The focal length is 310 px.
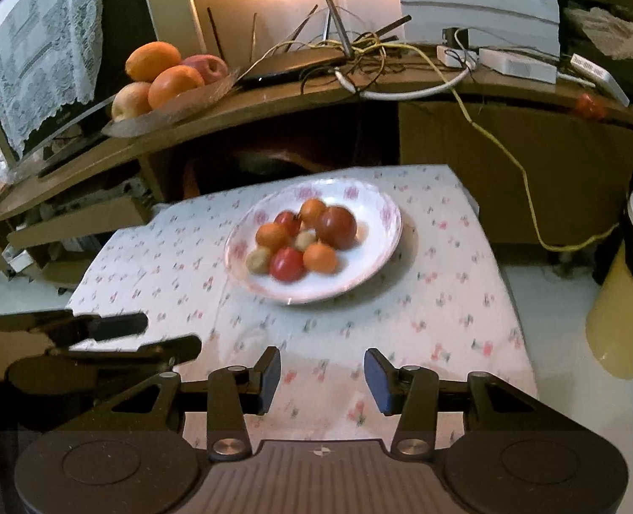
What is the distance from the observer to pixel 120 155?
402 millimetres

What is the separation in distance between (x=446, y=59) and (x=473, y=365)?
0.473 metres

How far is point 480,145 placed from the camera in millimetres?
369

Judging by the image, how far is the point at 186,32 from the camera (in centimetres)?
45.9

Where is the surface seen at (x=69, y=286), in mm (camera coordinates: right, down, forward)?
(-684, 68, 667)

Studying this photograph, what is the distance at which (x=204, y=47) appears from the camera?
0.490 metres

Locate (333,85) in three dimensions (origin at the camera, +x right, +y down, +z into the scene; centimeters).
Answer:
(2.1, -22.1, 36.1)

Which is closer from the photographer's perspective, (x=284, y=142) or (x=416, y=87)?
(x=416, y=87)

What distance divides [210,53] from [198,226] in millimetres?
383

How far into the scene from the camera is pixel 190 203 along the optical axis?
478 mm

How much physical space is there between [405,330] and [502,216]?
0.328 meters

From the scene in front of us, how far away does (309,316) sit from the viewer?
27.2 centimetres

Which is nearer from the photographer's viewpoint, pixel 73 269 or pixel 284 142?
pixel 284 142

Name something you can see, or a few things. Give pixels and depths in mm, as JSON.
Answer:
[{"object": "leaf-shaped tray", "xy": [169, 108], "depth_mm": 356}, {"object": "wooden desk", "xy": [300, 96], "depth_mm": 361}, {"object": "cherry-print tablecloth", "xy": [448, 311], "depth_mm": 242}, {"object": "white floral plate", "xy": [376, 243], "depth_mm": 301}]

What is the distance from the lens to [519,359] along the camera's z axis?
191 mm

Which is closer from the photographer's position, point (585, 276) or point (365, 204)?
point (365, 204)

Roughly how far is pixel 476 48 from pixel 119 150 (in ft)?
2.053

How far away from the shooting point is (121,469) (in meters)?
0.040
